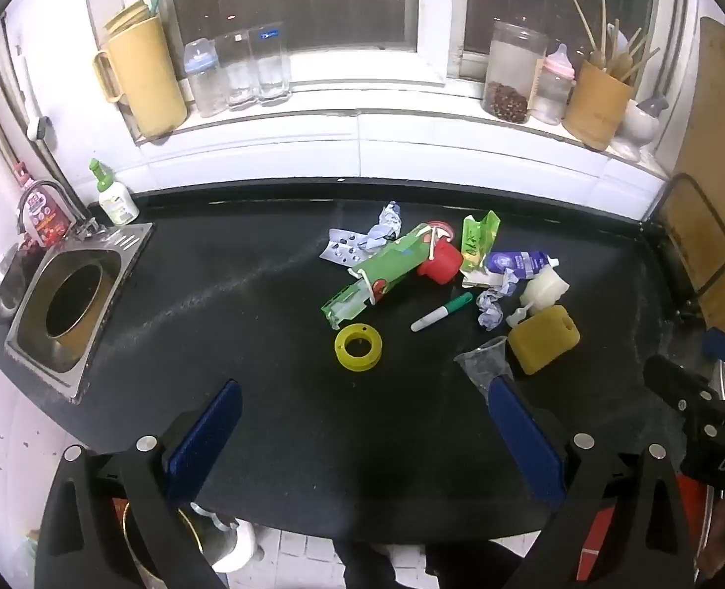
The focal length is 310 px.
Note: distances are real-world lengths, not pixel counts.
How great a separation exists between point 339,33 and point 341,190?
281 millimetres

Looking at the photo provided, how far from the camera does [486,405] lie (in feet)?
1.067

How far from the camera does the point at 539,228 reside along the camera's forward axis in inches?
19.03

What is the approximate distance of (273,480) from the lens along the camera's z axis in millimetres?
285

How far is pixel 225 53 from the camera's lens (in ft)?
1.151

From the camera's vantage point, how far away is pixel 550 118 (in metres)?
0.378

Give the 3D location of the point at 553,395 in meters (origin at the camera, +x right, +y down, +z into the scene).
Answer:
(0.248, 0.132, 0.323)

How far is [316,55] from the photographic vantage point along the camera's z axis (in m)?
0.379

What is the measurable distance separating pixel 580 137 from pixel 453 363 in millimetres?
425

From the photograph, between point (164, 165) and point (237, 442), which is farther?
point (164, 165)

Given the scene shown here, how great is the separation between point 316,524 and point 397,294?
12.19 inches

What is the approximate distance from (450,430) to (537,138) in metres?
0.446

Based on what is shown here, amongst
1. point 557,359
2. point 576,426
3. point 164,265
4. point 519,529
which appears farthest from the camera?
point 164,265

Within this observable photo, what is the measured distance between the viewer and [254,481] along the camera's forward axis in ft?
0.928

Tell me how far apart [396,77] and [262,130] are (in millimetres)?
238

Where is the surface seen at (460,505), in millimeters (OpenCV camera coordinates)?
(108, 232, 264)

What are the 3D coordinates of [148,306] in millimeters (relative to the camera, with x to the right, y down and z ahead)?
(-356, 20, 415)

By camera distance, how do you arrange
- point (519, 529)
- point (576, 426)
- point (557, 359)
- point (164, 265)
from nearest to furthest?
1. point (519, 529)
2. point (576, 426)
3. point (557, 359)
4. point (164, 265)

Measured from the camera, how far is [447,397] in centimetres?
33.5

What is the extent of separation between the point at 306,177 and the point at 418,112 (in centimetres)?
22.5

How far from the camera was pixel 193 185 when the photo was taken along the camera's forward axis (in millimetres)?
523

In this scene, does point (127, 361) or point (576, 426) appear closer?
point (576, 426)
